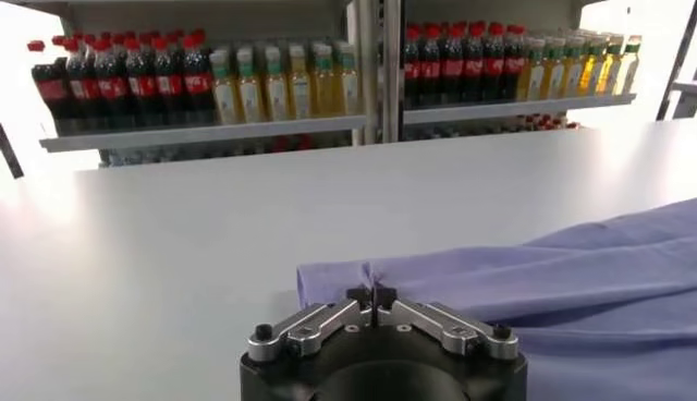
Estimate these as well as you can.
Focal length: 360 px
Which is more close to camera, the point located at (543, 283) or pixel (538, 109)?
The point located at (543, 283).

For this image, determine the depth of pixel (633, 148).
21.4 inches.

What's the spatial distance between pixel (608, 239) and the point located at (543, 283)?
3.8 inches.

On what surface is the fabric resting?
The fabric is resting on the white table.

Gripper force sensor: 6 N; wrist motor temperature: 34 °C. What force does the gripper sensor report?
6 N

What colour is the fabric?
Light purple

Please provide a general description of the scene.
A robotic gripper is pinching the edge of a piece of fabric that lies on a pale, smooth table. Behind the table stand metal shelves stocked with rows of bottled drinks, some dark with red caps and others yellowish.

